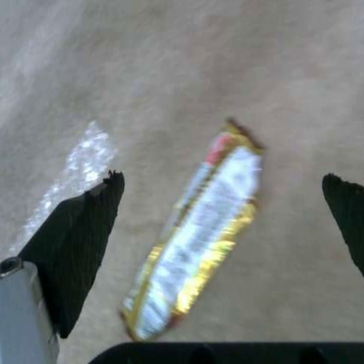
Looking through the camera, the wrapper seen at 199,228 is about 260 mm away.
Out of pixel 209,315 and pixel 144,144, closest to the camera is pixel 209,315.
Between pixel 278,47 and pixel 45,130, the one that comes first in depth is pixel 278,47.
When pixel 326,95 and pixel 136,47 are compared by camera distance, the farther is pixel 136,47.
